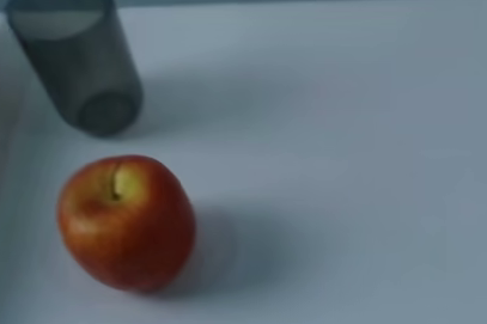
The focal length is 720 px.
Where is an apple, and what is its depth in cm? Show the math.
Location: (125, 209)
Endpoints: (59, 223), (195, 223)
Span in the image = 195 - 59 = 136 px
Actual span ~ 7.7 cm
Depth = focal length * actual span / span in the image = 720 * 7.7 / 136 = 40.8 cm
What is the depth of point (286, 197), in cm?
49.1
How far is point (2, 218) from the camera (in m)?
0.494
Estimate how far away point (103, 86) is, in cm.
49.3
